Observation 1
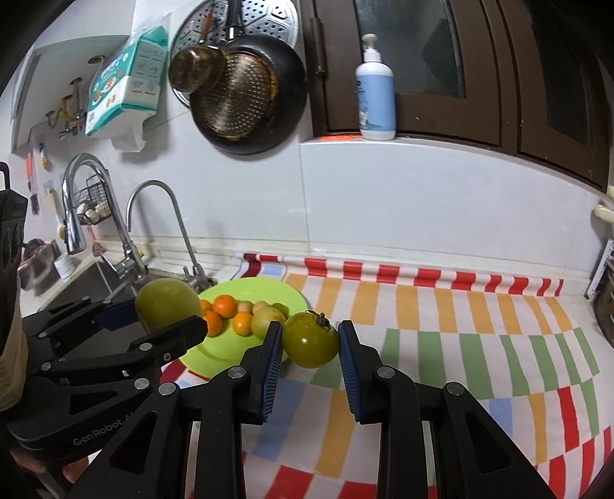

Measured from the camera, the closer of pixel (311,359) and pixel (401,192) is pixel (311,359).
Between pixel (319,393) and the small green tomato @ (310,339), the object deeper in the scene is pixel (319,393).
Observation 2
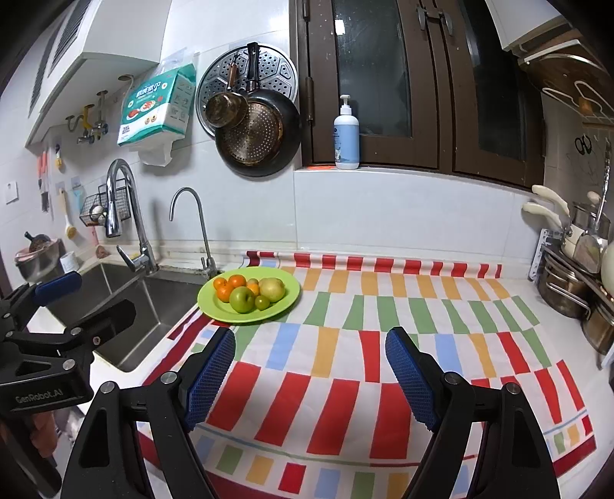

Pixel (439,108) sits 44 cm from the camera.
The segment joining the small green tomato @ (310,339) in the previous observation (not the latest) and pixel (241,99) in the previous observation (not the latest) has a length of 36 cm.
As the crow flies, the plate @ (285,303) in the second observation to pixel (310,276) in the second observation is 14 cm.
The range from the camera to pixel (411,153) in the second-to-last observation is 31 cm.
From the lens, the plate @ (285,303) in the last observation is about 44 cm away.
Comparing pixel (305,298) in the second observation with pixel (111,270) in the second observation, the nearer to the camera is pixel (305,298) in the second observation.
